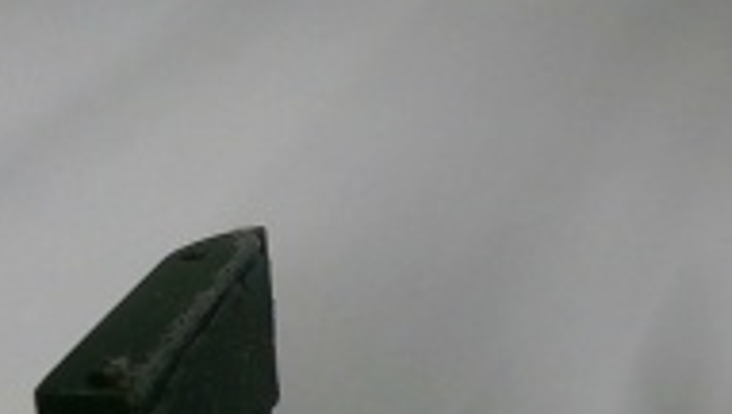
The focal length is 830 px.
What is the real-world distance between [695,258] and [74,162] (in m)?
0.131

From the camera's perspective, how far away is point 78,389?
68 mm

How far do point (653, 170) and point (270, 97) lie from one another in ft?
0.288

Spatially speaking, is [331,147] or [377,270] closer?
[377,270]

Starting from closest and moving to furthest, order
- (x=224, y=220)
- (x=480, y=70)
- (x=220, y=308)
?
(x=220, y=308)
(x=224, y=220)
(x=480, y=70)

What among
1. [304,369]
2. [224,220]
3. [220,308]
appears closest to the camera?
[220,308]

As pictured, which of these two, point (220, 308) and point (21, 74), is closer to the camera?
point (220, 308)

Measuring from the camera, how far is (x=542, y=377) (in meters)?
0.146

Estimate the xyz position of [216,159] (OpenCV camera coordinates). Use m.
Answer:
(-0.031, -0.010, 0.185)

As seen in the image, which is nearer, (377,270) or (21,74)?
(377,270)

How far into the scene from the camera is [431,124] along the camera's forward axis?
0.616 feet

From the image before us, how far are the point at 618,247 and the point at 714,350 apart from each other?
0.028m

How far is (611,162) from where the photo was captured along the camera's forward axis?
17.7cm

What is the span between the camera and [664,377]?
14.4cm

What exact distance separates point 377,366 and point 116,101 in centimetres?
9.1

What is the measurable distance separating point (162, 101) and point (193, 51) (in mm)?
17

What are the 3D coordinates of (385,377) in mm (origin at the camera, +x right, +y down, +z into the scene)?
(4, 31, 149)

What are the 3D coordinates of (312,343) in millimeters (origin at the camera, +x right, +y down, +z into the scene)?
(-9, 25, 155)

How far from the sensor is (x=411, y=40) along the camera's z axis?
206mm

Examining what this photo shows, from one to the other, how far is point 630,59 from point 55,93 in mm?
134

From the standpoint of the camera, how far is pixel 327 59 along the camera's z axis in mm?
203

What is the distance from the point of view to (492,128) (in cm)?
18.6

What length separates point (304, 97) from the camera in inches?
7.68
